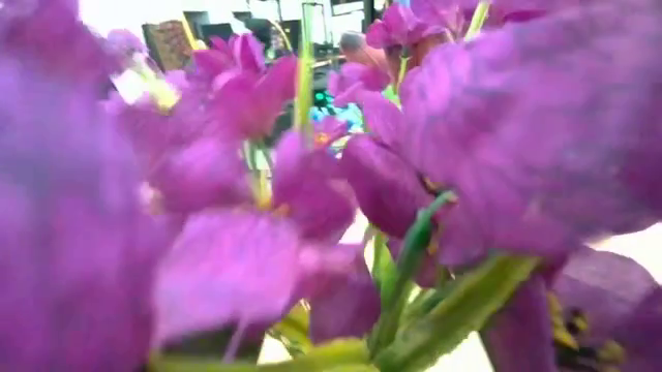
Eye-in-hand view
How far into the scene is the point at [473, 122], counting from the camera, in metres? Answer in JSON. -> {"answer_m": 0.063}
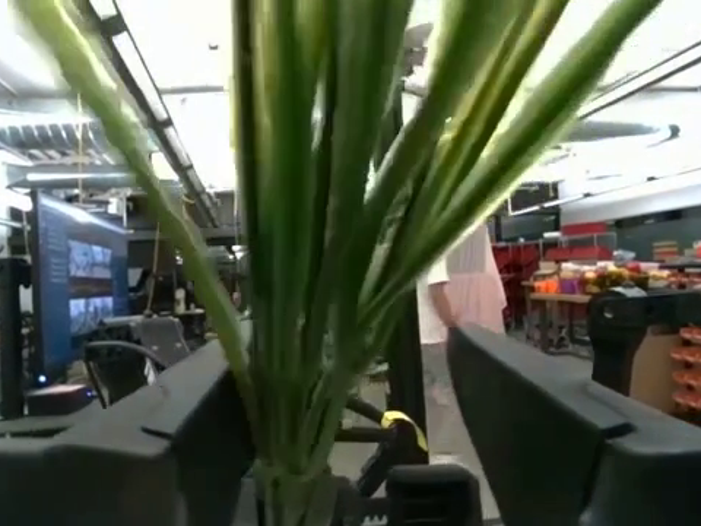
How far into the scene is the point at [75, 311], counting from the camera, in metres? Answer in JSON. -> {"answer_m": 1.177}
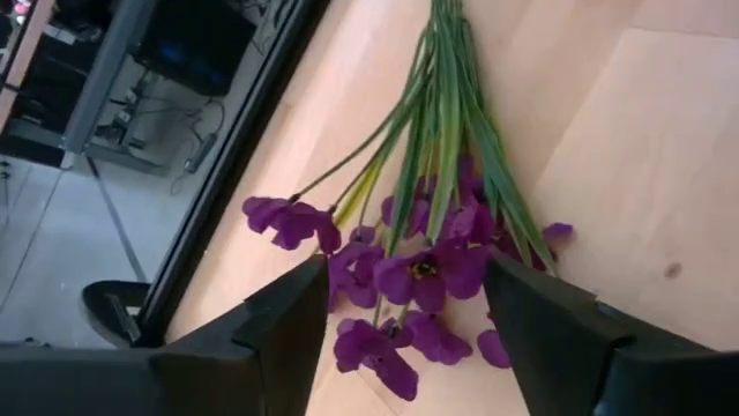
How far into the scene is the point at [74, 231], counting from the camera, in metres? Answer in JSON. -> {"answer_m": 3.267}
